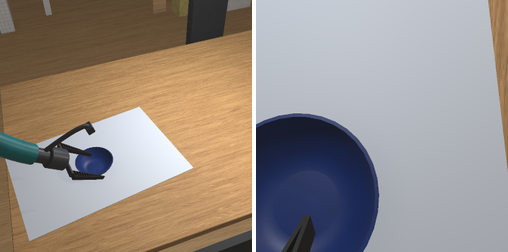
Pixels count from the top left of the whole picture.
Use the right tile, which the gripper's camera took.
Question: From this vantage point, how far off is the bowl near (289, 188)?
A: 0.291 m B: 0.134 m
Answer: A: 0.291 m

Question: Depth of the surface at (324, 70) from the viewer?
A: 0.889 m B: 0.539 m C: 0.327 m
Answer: C: 0.327 m

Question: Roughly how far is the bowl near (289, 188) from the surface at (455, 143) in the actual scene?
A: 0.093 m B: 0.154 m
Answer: B: 0.154 m

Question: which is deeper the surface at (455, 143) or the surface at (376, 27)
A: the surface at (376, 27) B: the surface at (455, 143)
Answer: A: the surface at (376, 27)

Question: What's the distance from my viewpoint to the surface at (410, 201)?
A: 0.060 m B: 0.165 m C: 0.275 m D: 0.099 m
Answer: C: 0.275 m

